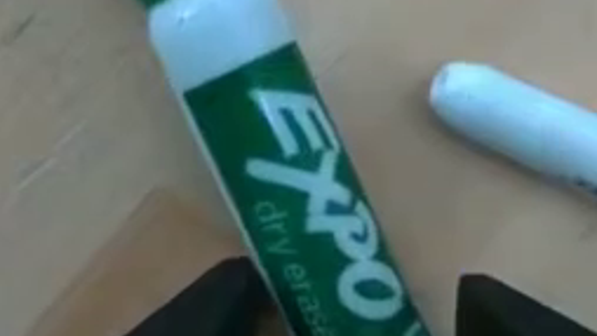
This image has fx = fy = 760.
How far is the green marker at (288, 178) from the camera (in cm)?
9.2
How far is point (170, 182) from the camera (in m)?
0.103
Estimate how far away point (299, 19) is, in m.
0.105
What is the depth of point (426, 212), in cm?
11.2
